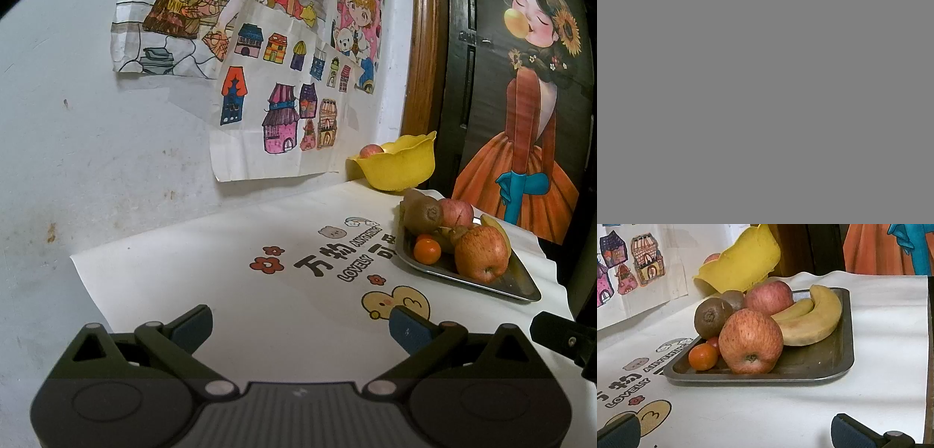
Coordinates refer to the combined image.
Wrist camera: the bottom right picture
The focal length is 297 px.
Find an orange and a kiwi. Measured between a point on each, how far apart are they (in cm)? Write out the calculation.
Orange: at (703, 358), depth ≈ 33.0 cm
Kiwi: at (713, 318), depth ≈ 36.6 cm
Offset across the image ≈ 4.8 cm
Depth offset = 36.6 - 33.0 = 3.6 cm
Total distance = √(offset across the image² + depth offset²) = √(4.8² + 3.6²) = 6.0 cm
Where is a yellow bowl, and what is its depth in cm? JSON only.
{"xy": [744, 263], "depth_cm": 57.7}
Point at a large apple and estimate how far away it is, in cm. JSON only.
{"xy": [751, 342], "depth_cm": 27.1}
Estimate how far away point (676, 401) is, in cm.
28.7
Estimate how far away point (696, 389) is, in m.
0.30
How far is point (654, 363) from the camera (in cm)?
39.1
